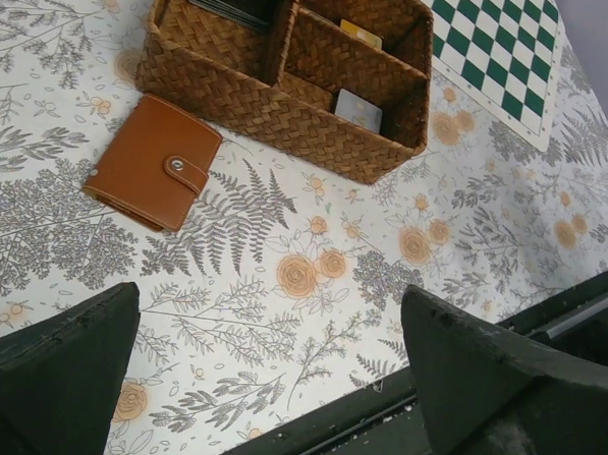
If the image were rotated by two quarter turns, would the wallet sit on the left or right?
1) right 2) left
1) right
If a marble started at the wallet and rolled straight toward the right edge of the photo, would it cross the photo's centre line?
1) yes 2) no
1) yes
